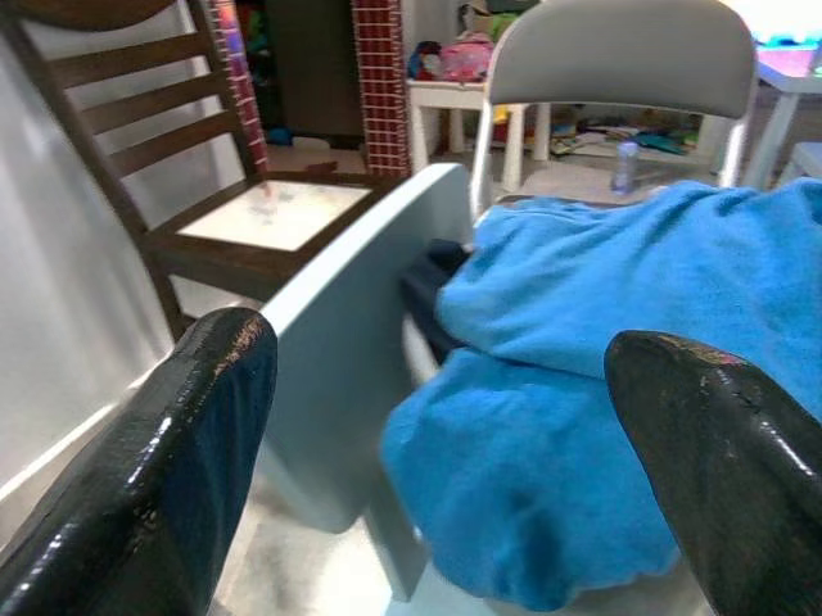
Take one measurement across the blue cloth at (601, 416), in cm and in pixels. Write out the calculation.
Physical size ≈ 22.2 cm
Opposite edges: (601, 211), (601, 587)
Size in pixels = 587 - 211 = 376 px
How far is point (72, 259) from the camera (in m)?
0.935
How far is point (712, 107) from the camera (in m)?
0.839
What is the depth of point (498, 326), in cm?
28.6
